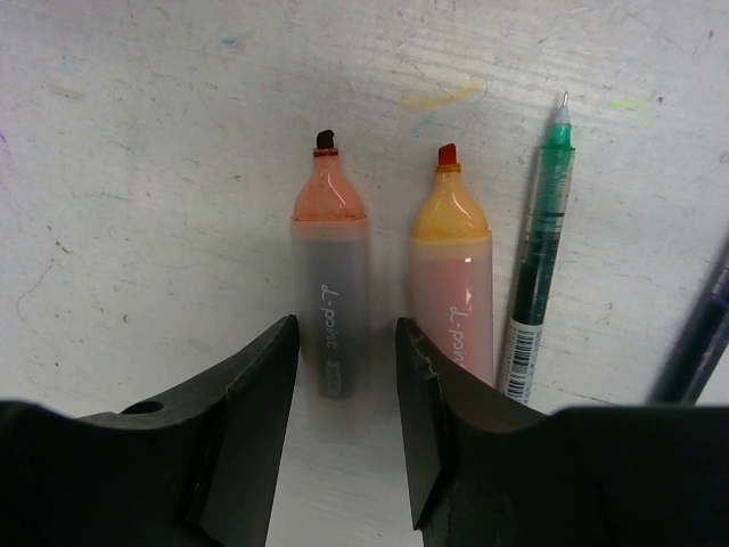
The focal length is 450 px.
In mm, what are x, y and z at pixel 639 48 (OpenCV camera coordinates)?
(72, -61, 115)

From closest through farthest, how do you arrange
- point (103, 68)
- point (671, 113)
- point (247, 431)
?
point (247, 431) → point (671, 113) → point (103, 68)

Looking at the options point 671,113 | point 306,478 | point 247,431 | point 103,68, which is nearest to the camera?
point 247,431

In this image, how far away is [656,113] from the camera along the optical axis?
0.391ft

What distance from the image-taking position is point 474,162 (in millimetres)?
130

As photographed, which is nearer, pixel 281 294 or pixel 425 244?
pixel 425 244

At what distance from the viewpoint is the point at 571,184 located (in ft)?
0.42

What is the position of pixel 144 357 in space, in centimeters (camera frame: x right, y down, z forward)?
(-8.5, 3.0, 17.1)

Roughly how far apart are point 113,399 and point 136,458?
0.15m

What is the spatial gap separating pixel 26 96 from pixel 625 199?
0.626 feet

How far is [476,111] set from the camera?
0.413 feet

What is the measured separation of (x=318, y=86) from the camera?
0.13 m

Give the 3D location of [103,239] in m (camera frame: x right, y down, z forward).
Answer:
(-0.093, -0.014, 0.158)

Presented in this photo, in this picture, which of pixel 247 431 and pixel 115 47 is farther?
pixel 115 47

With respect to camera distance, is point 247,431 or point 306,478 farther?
point 306,478

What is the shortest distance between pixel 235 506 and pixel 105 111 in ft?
0.42

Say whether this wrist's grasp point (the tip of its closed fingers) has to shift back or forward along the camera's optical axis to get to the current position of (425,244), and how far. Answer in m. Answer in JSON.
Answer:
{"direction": "back", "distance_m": 0.022}

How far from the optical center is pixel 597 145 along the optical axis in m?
0.12

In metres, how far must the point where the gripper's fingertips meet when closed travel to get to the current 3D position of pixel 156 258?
0.07

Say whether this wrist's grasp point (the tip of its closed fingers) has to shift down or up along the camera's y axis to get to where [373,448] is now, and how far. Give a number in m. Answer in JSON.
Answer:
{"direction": "down", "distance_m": 0.047}

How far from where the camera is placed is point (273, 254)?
0.15 meters

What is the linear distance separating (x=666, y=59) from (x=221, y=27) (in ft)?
0.40

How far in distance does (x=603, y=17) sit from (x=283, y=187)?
3.93 inches

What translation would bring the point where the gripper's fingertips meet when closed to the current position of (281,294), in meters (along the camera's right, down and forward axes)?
(-0.022, -0.012, 0.004)

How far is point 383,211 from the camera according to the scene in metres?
0.14

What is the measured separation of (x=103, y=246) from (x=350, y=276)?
9.3cm

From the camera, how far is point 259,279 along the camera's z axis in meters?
0.15
